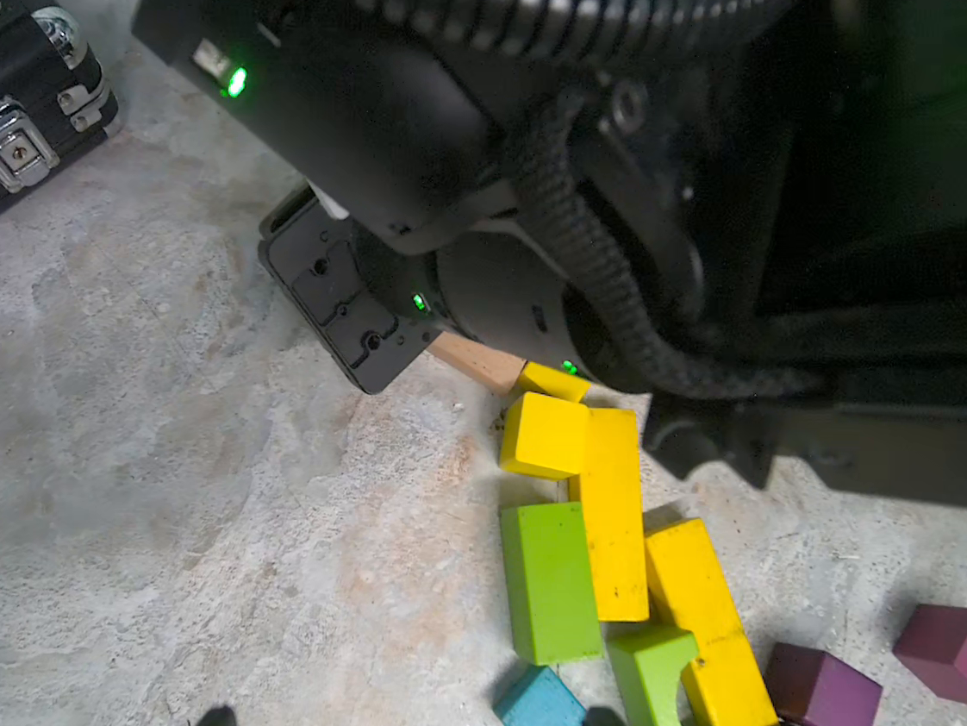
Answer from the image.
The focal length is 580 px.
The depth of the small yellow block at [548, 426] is 26 centimetres.
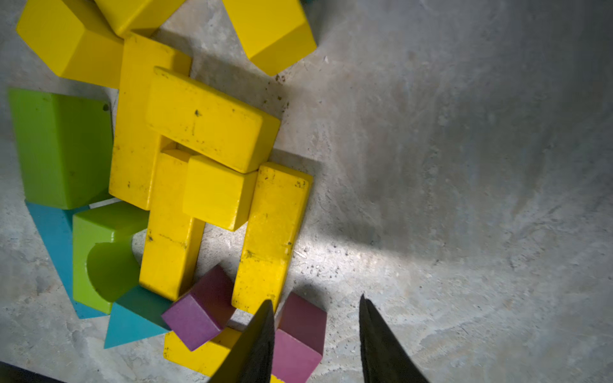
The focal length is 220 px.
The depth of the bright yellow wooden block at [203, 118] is 11 centimetres.
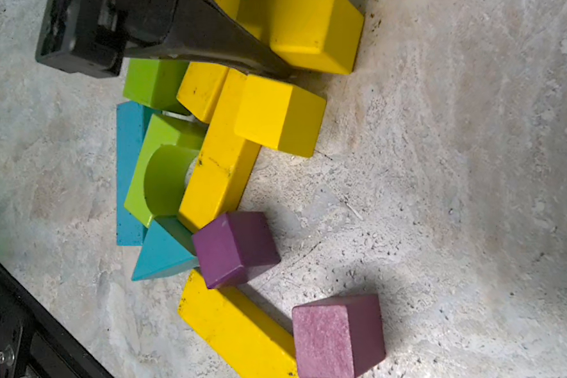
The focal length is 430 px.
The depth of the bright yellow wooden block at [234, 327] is 23 centimetres.
